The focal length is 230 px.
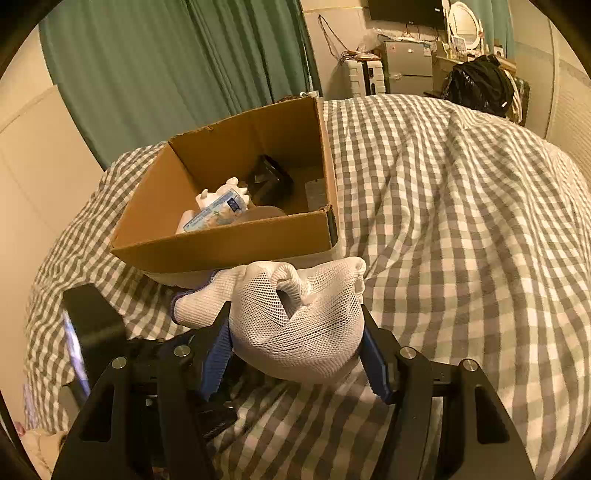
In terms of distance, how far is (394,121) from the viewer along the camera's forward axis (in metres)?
0.300

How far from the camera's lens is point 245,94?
6.090 feet

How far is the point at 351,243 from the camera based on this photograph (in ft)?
0.788

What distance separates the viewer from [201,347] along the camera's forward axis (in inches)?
2.94

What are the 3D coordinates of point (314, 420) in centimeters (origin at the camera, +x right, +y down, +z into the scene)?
(1.2, 10.8, 11.2)

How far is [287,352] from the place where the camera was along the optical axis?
0.087 m

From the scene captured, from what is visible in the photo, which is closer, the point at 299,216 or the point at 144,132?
the point at 299,216

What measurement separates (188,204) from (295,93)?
2197mm

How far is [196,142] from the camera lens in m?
0.276

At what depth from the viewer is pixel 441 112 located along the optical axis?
0.305 meters

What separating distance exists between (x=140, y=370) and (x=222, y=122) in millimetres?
289

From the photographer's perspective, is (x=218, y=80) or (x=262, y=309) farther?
(x=218, y=80)

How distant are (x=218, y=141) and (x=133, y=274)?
0.214m

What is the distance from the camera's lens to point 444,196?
7.52 inches

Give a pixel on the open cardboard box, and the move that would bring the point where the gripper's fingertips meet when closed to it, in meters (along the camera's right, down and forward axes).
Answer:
(229,243), offset (-0.049, -0.040, 0.029)

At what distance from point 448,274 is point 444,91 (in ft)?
4.305

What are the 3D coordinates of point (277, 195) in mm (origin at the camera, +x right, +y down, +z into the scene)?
(-23, -67, 282)

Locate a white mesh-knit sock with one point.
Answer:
(295, 325)

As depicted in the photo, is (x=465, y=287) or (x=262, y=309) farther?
(x=465, y=287)
